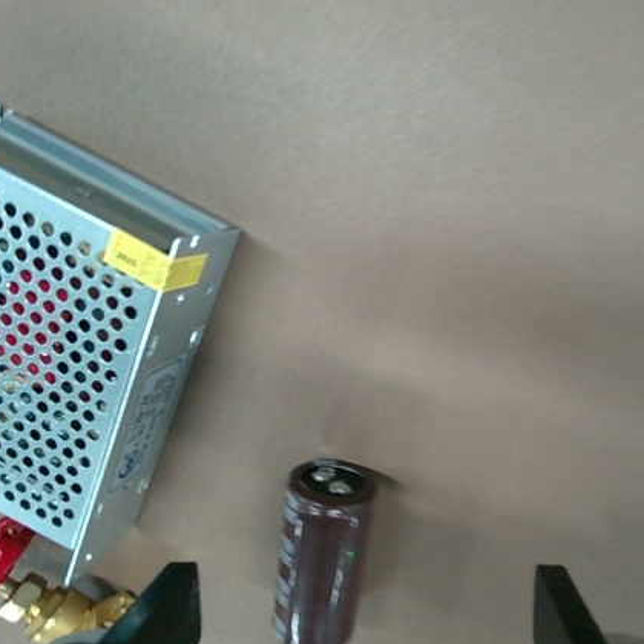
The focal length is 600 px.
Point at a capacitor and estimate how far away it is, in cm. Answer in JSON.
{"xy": [328, 491], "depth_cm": 19.4}
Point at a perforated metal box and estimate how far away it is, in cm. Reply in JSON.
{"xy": [49, 351], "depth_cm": 17.6}
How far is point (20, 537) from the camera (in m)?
0.223
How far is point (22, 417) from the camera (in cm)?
18.6
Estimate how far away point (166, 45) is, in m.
0.181
